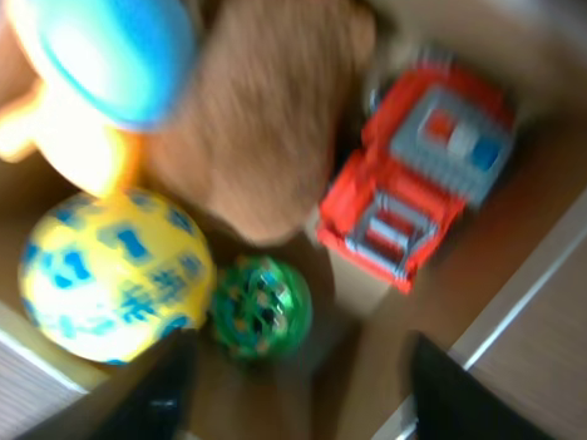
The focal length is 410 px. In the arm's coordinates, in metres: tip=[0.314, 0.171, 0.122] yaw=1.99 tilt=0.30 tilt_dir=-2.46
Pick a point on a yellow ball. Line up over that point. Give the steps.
Yellow ball: pixel (117, 271)
Going straight down, the gripper lands at: (314, 242)
Error right in the picture ~ -0.063 m
Error up in the picture ~ 0.009 m (as if seen from straight overhead; perspective puts the point's pixel below the landing spot)
Picture right, in the arm's axes = (cos(yaw), sin(yaw)) = (cos(1.99), sin(1.99)) = (-0.407, 0.913)
Picture up, in the arm's axes = (-sin(yaw), cos(yaw)) = (-0.913, -0.407)
Move = error right * picture right + error up * picture up = -0.063 * (-0.407, 0.913) + 0.009 * (-0.913, -0.407) = (0.017, -0.061) m
Goal = tip + move = (0.314, 0.171) + (0.017, -0.061) = (0.331, 0.110) m
Length of the move = sqrt(0.017**2 + (-0.061)**2) = 0.063 m
Lined up to begin with (within 0.02 m)? 0.063 >= 0.02, so no
